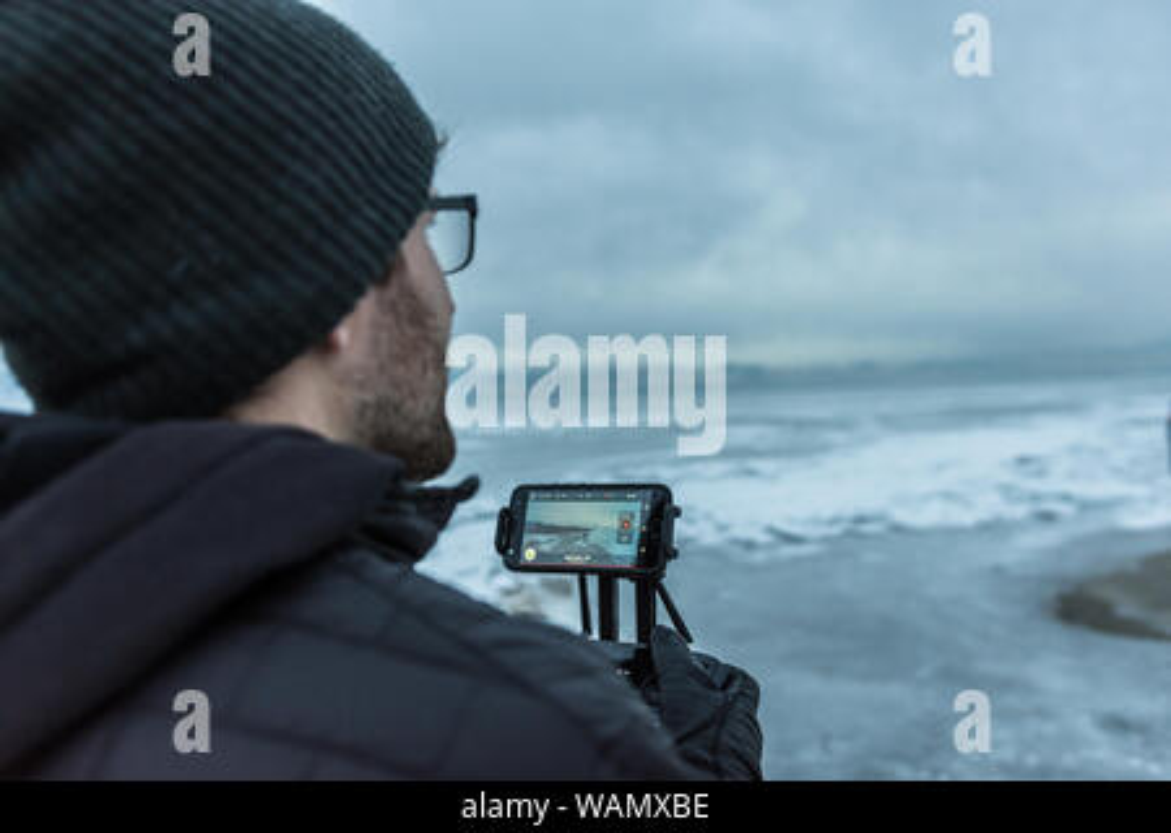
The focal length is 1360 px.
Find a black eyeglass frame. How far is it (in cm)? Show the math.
Location: (472, 219)
Edges: (454, 196), (467, 266)
Size in the image = √((467 - 454)² + (266 - 196)²) = 71 px
Actual size ≈ 4.7 cm
Distance = focal length · actual size / size in the image = 1360 · 4.7 / 71 = 90.0 cm
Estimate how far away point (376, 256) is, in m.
0.73
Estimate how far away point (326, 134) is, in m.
0.72
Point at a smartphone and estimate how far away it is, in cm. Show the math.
Location: (589, 529)
Edges: (498, 532), (672, 527)
Size in the image = √((672 - 498)² + (532 - 527)²) = 174 px
Actual size ≈ 15.4 cm
Distance = focal length · actual size / size in the image = 1360 · 15.4 / 174 = 120.4 cm
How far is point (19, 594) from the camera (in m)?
0.60
